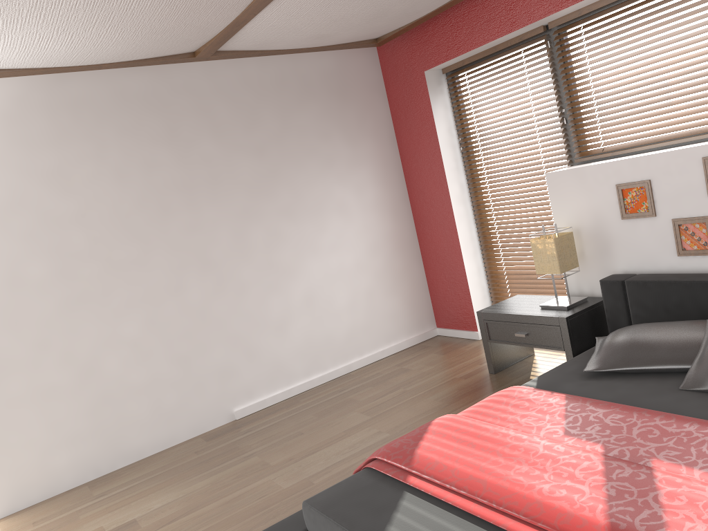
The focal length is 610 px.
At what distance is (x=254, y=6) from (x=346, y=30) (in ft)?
2.83

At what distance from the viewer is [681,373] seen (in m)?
2.59

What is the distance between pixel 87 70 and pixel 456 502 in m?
3.04

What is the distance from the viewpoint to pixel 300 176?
4.57 meters

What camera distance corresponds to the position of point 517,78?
4199 millimetres

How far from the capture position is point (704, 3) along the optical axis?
3.06 metres

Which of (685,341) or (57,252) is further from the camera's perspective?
(57,252)

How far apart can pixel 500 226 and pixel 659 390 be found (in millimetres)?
2282

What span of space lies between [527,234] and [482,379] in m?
1.14

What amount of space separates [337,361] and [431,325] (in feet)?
3.16

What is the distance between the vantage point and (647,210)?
3307 mm

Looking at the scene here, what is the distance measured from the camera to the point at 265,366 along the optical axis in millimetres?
4388

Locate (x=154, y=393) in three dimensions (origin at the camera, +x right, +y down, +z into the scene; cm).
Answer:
(-129, 83, 397)

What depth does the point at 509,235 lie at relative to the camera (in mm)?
4558

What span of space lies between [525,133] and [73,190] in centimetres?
295

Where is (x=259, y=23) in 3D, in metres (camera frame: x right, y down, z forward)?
(-0.51, -1.32, 3.34)

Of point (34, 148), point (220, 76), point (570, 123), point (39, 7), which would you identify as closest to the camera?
point (39, 7)

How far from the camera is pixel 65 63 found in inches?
129

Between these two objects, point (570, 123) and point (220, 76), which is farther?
point (220, 76)

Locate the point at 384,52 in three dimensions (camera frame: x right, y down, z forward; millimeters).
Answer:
(246, -1698, 4896)

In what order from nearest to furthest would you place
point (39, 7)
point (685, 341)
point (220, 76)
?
point (39, 7)
point (685, 341)
point (220, 76)

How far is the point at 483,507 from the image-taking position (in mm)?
1894

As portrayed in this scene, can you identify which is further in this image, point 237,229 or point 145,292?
point 237,229
